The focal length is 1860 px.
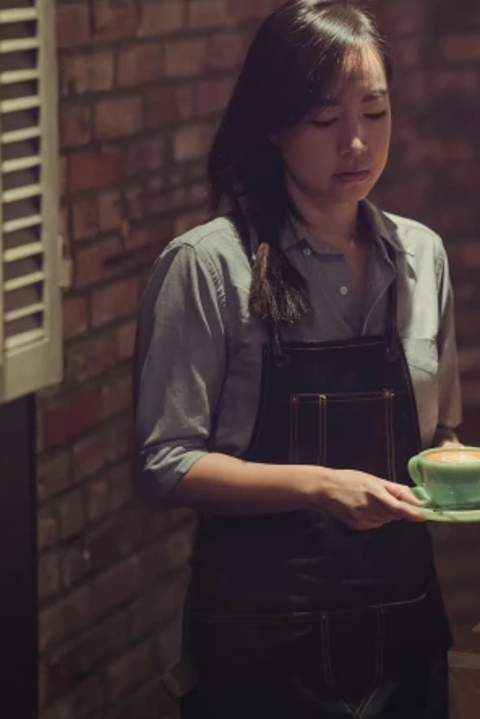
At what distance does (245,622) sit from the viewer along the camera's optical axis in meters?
2.54

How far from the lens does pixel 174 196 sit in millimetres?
3328

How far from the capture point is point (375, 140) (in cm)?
251

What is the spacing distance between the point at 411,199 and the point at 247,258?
169 centimetres

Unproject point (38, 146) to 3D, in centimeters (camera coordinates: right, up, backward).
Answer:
(-29, 30, -263)

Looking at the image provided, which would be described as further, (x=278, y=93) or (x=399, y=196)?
(x=399, y=196)

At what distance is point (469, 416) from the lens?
431 centimetres

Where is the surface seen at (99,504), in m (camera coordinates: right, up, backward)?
(-0.24, -0.24, -3.14)

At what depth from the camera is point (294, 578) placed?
8.34 ft

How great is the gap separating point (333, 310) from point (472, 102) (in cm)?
176

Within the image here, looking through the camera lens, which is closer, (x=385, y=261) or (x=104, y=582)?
(x=385, y=261)

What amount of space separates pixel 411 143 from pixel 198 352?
1.78m

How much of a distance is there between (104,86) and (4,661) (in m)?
0.94

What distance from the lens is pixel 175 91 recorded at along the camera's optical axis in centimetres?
330

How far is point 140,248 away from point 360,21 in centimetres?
83

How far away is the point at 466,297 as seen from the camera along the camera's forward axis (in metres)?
4.28

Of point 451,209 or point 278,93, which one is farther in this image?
point 451,209

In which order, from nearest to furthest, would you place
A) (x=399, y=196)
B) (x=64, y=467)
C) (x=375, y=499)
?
(x=375, y=499)
(x=64, y=467)
(x=399, y=196)

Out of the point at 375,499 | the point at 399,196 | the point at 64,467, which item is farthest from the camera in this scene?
the point at 399,196

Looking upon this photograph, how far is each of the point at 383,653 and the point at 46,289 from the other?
0.70 meters

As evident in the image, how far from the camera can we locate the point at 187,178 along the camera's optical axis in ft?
11.1

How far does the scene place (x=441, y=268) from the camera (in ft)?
8.90

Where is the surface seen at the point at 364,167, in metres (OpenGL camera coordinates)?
(0.17, 0.26, -2.51)
